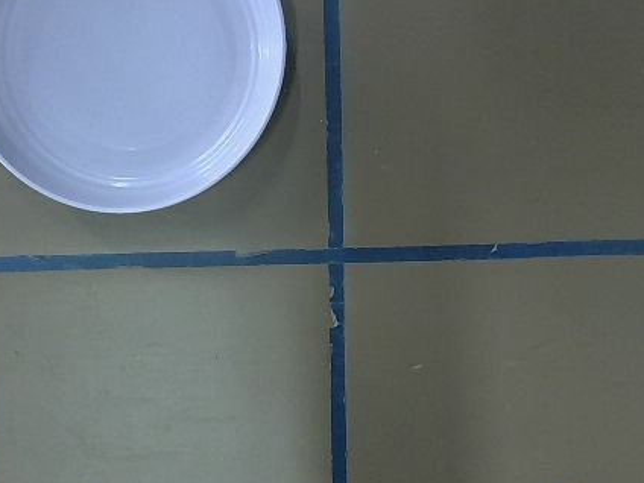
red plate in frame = No
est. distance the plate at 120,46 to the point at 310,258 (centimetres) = 18.2
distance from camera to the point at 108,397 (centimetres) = 45.6
